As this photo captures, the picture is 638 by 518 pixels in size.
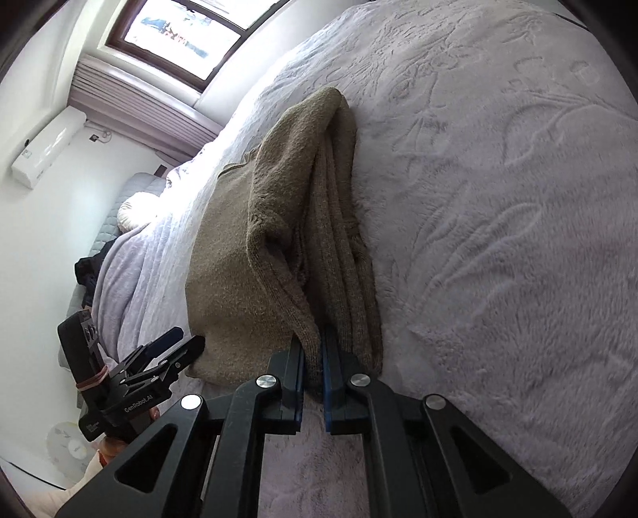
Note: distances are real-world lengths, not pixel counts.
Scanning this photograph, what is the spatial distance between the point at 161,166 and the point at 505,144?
267.4cm

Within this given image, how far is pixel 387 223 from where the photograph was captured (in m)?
0.117

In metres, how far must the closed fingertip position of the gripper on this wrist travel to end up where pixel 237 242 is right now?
0.097

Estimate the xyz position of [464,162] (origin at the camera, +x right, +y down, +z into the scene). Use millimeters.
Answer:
(69, -50, 87)

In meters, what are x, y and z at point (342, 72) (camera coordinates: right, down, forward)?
(0.037, -0.244, 0.224)

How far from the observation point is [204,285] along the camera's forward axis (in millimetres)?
209

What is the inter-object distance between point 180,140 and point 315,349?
2.467 meters

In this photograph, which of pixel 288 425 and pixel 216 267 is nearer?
pixel 288 425

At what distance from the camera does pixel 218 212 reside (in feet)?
0.779

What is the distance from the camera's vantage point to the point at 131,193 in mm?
1437

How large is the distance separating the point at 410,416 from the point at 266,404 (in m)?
0.046

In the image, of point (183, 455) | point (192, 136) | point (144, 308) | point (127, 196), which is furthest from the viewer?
point (192, 136)

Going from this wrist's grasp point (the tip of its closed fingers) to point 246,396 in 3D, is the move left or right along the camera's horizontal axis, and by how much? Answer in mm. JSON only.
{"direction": "left", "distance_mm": 22}

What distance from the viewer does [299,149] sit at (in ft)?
0.480

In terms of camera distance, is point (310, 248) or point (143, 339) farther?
point (143, 339)

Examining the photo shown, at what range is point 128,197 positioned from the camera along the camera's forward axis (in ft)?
4.622

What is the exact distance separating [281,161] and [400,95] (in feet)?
0.330

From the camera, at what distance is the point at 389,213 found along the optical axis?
118 mm

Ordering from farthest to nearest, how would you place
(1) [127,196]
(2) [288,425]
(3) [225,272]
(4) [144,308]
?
(1) [127,196]
(4) [144,308]
(3) [225,272]
(2) [288,425]

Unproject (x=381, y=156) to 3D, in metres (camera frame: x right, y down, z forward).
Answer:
(0.042, -0.071, 0.134)

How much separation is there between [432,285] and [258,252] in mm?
83

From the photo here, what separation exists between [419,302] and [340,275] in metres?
0.039

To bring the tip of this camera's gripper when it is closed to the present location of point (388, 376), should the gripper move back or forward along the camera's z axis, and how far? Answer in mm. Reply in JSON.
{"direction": "back", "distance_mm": 37}

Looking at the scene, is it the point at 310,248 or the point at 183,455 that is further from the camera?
the point at 310,248

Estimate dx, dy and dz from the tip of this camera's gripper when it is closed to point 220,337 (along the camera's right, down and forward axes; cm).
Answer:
(-7.0, 1.2, 4.2)

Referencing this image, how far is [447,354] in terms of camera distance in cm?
7.6

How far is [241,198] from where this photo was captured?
21.1cm
